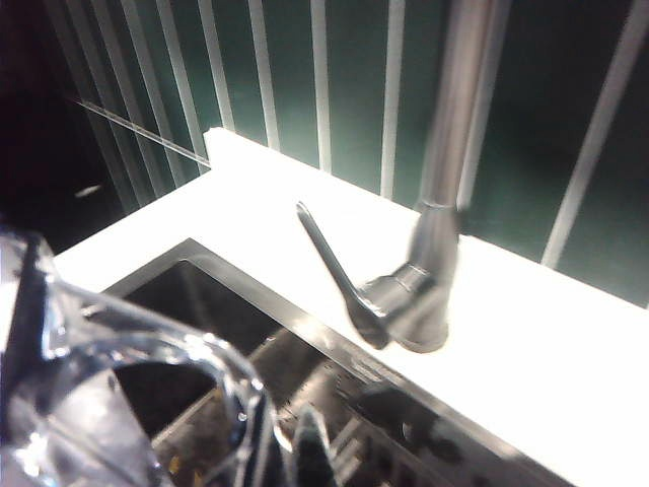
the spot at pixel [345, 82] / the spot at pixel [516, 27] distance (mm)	156
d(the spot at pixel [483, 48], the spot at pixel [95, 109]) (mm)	755
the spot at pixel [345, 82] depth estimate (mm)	407
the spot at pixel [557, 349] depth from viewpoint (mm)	378
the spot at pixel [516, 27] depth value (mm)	290
